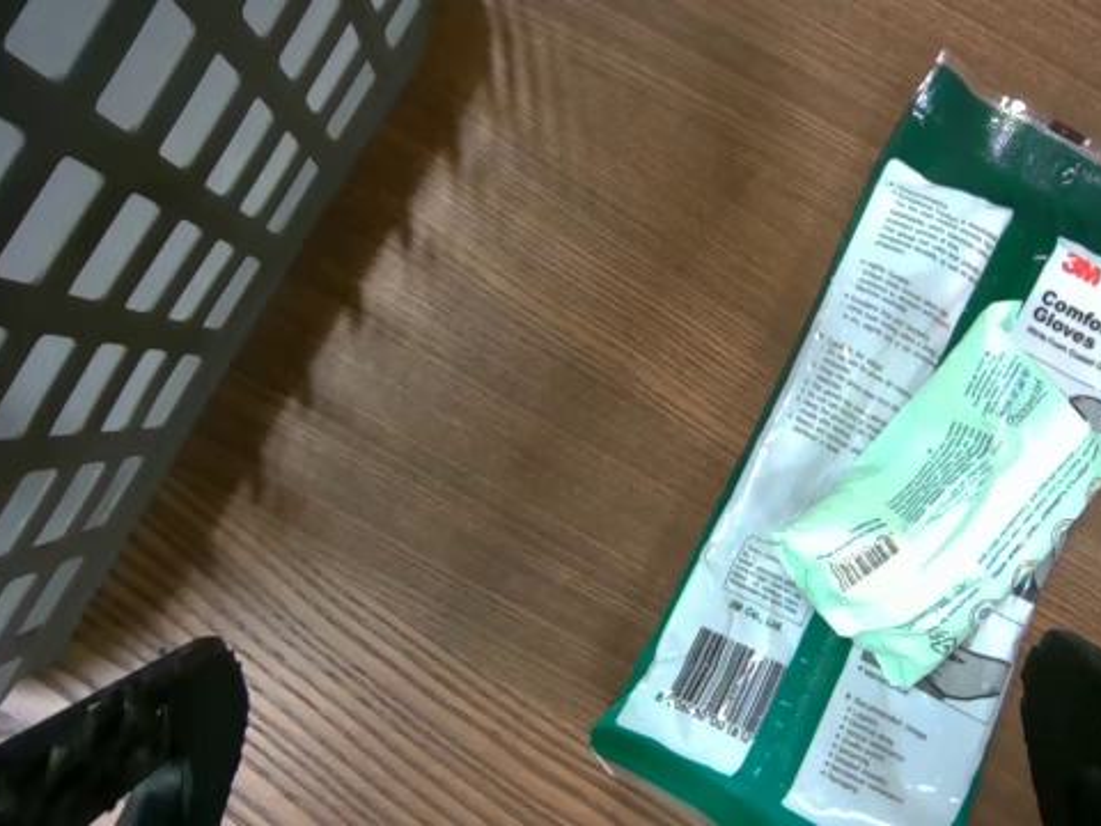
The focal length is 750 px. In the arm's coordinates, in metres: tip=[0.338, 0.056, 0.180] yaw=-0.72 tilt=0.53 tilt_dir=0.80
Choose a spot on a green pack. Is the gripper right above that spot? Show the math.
Green pack: at (758, 723)
Going straight down, the gripper lands at: (616, 540)
Error right in the picture ≈ 0.052 m
Error up in the picture ≈ -0.064 m
Picture right, in the arm's axes = (cos(yaw), sin(yaw)) = (cos(-0.72), sin(-0.72)) = (0.752, -0.659)
Picture up, in the arm's axes = (-sin(yaw), cos(yaw)) = (0.659, 0.752)
Move = error right · picture right + error up · picture up = 0.052 · (0.752, -0.659) + (-0.064) · (0.659, 0.752) = (-0.003, -0.082) m
Target = tip + move = (0.338, 0.056) + (-0.003, -0.082) = (0.335, -0.026) m
Distance to move = √((-0.003)² + (-0.082)²) = 0.082 m
Lined up (within 0.02 m)? 0.082 ≥ 0.02, so no
